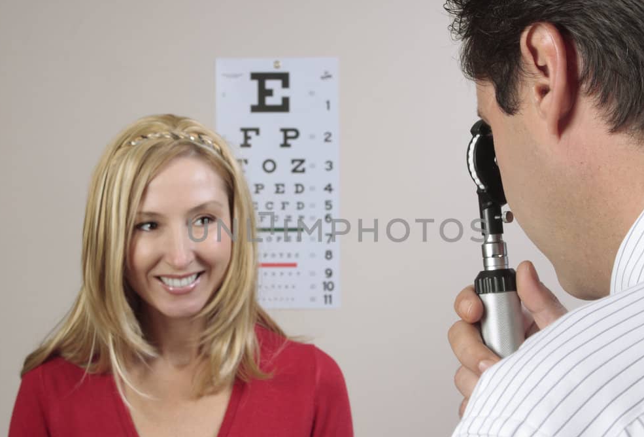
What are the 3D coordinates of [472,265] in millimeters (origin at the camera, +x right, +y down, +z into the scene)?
(484, 151, 2651)

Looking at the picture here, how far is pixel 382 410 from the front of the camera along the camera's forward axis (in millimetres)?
2618

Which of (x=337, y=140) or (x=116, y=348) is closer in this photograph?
(x=116, y=348)

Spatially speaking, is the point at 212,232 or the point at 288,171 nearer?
the point at 212,232

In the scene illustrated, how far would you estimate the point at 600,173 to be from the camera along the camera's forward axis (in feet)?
1.90

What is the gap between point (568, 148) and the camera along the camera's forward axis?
597mm

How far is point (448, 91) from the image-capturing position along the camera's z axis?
2637 millimetres

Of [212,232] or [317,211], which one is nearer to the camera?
[212,232]

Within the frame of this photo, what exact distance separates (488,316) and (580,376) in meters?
0.38

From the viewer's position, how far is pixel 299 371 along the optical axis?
1.39m

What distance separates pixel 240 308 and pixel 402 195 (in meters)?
1.30

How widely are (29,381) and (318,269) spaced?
4.46 ft

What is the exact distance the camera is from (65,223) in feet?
8.63

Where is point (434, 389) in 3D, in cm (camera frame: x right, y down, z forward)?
(36, 54, 262)

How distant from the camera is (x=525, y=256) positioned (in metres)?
2.63

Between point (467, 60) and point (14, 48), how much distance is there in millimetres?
2236

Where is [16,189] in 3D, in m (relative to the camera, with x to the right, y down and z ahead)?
(-0.97, -0.09, 2.63)

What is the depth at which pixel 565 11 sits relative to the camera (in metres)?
0.60

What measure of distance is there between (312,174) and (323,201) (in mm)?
93

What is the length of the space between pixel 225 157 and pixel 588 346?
3.47 feet

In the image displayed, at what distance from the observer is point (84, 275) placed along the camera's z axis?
4.51 ft
